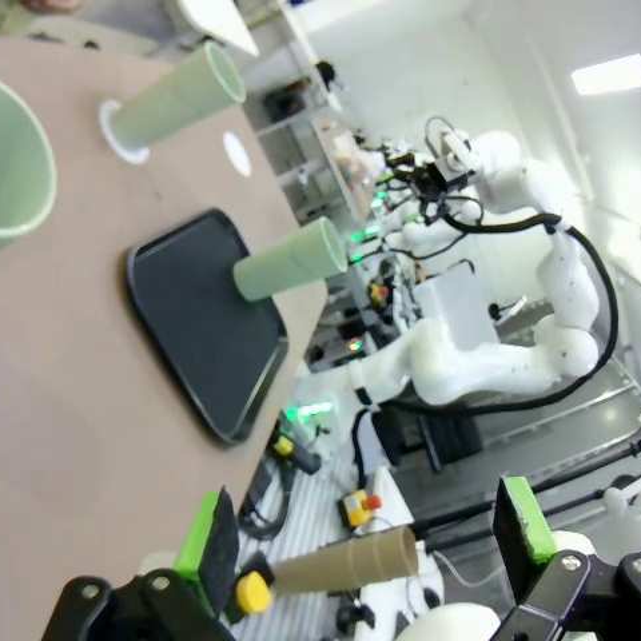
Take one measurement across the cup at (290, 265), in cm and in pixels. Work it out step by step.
Real size ≈ 6.9 cm
Endpoints: (279, 243), (300, 285)
Size in pixels = √((300 - 279)² + (285 - 243)²) = 47 px
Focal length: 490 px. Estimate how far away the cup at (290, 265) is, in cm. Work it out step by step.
Distance = focal length · real size / size in pixels = 490 · 6.9 / 47 = 71.9 cm
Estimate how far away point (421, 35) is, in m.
4.230
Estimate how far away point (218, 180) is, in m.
0.812
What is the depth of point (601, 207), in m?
3.096
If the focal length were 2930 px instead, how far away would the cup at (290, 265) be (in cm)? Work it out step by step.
Distance = focal length · real size / size in pixels = 2930 · 6.9 / 47 = 430.1 cm
